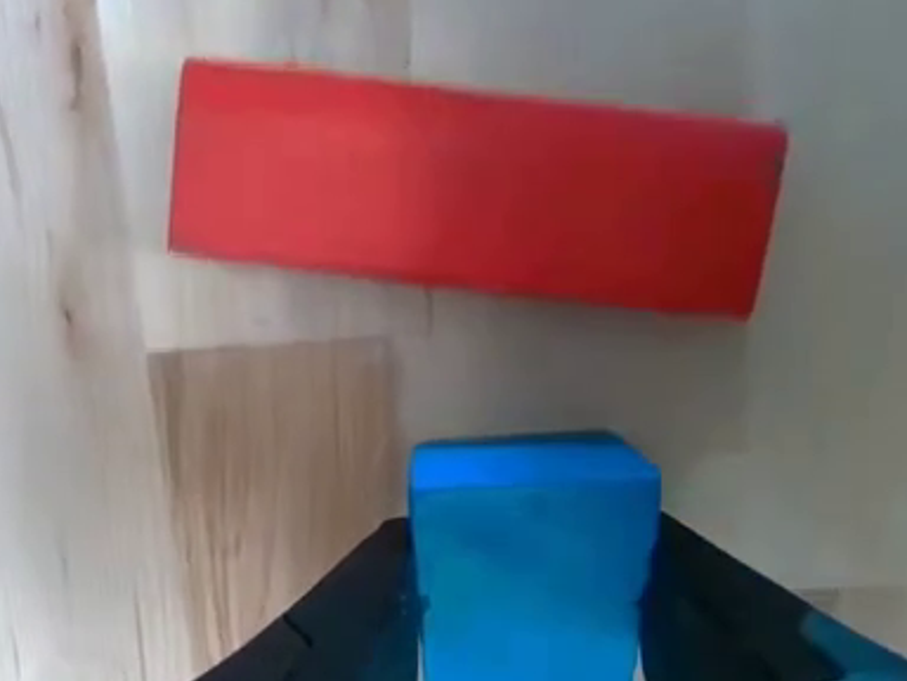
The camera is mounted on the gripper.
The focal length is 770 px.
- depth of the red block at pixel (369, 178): 3.7 inches
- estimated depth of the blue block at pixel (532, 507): 3.6 inches
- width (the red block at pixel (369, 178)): 0.9 inches
